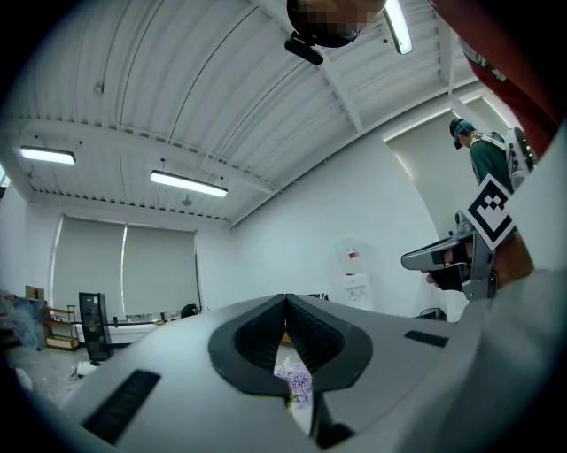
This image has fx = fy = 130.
Tell which is farther away: the surface at x=219, y=180 or the surface at x=362, y=299. Reply in plain English.
=> Farther: the surface at x=219, y=180
Please give distance of the surface at x=219, y=180 from the surface at x=300, y=283. Round it. Reply in plain English.
=> Estimated: 2.6 meters.
When you look at this picture and think about how far things are from the camera, which would you say is nearer, the surface at x=231, y=299 or the surface at x=300, y=283? Reply in plain English.
=> I'd say the surface at x=300, y=283.
What's the spatial distance between the surface at x=303, y=277 and the surface at x=231, y=299? Round it. Reply in plain English.
=> Just about 2.1 meters.
Which one is deeper in the image, the surface at x=174, y=125 or the surface at x=347, y=174? Reply in plain English.
=> The surface at x=347, y=174 is the more distant one.
Camera distance of the surface at x=303, y=277? Round it. Reply in plain English.
=> Around 2.2 meters.
What distance is there between the surface at x=347, y=174 and the surface at x=174, y=125? Round it. Reply in plain English.
=> 2.5 meters
